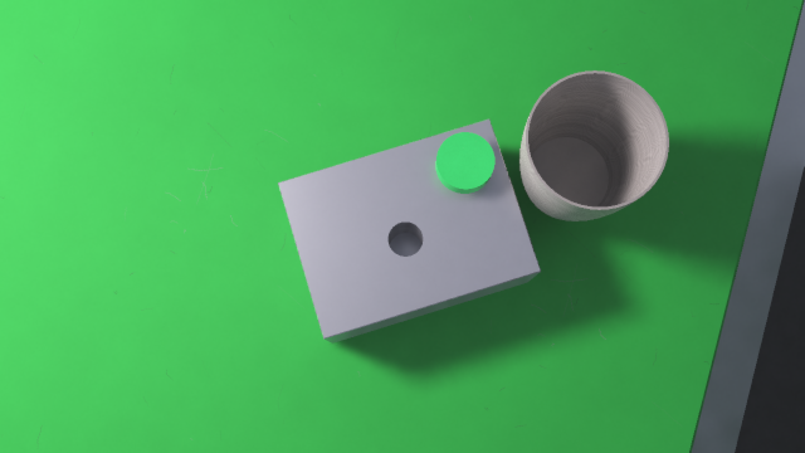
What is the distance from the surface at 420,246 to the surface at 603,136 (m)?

0.131

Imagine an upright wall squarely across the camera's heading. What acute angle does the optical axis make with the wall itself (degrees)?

10

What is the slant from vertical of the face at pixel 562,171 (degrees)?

90

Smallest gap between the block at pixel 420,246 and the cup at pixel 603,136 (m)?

0.008

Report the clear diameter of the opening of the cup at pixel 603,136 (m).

0.073

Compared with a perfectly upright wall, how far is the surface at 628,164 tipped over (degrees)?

9

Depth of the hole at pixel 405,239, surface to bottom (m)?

0.039

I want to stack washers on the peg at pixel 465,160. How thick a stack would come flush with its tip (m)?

0.013

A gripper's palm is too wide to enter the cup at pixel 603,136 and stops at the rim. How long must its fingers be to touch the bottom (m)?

0.092

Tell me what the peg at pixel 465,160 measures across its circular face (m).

0.033

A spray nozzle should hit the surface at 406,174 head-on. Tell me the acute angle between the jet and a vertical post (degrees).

0

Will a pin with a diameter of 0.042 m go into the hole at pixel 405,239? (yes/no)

No

